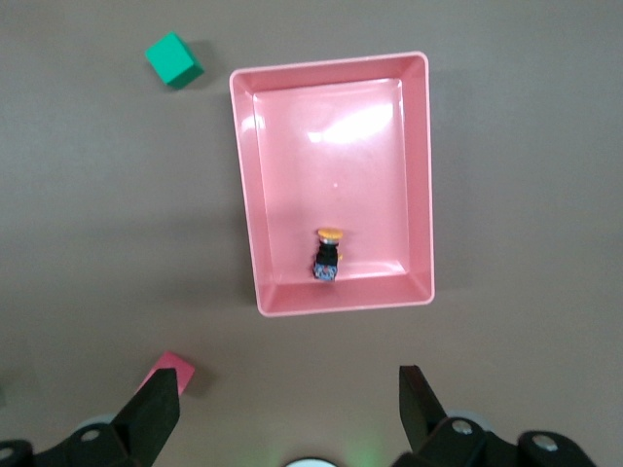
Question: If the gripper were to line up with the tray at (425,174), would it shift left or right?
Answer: right

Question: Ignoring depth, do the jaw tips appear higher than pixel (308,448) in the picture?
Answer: yes

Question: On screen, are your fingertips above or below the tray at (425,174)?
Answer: below

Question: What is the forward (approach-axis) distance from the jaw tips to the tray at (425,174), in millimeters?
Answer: about 335 mm

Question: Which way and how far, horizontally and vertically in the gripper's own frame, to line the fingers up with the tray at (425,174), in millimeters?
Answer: right by 158 mm / up by 100 mm

